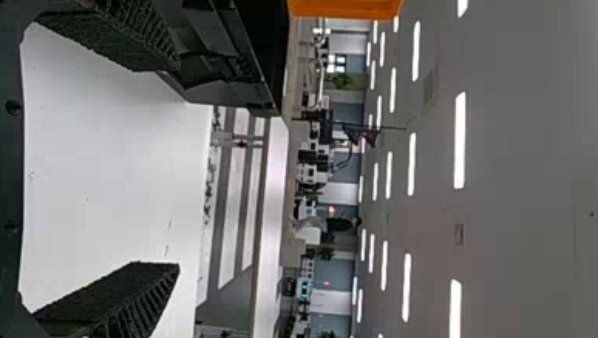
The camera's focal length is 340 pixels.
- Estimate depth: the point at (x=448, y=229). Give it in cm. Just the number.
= 457.2
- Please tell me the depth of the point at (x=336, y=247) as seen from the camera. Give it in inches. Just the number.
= 544.2
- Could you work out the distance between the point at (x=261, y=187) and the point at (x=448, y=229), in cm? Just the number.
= 402.1
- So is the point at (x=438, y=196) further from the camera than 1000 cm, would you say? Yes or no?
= no
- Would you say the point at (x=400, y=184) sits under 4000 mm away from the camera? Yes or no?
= no
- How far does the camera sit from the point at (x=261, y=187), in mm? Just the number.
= 1297
